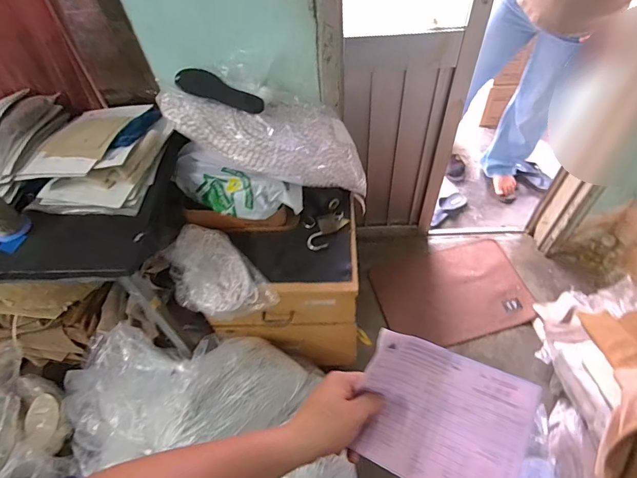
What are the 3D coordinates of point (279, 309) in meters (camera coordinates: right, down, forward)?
(-0.095, 0.171, 0.952)

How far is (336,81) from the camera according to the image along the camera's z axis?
97.8cm

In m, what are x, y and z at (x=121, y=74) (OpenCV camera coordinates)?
(-0.512, -0.427, 1.018)

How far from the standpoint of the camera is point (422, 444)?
16.69 inches

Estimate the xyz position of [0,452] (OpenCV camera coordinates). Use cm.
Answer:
(-74.4, 49.8, 91.6)

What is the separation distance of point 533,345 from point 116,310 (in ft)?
4.31

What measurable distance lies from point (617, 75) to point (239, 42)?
0.98 meters

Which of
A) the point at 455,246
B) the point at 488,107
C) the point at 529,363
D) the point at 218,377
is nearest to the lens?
the point at 218,377

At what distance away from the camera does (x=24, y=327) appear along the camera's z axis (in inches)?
41.08

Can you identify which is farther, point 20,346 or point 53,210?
point 20,346

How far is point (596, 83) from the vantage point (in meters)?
1.08

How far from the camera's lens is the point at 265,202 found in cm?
92.6

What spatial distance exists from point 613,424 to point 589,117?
846mm

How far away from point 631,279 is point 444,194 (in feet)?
2.38

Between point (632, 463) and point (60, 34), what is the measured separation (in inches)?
65.51

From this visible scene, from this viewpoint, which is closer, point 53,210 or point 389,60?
point 53,210

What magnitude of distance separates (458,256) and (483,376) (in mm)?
1168

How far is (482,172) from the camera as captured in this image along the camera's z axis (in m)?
1.79

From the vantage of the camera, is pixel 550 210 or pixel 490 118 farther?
pixel 490 118

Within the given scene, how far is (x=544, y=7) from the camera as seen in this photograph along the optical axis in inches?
45.71

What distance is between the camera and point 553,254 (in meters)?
1.51

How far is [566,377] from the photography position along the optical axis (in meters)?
1.17

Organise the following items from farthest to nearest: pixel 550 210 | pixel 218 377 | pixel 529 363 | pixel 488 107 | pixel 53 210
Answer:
1. pixel 488 107
2. pixel 550 210
3. pixel 529 363
4. pixel 218 377
5. pixel 53 210
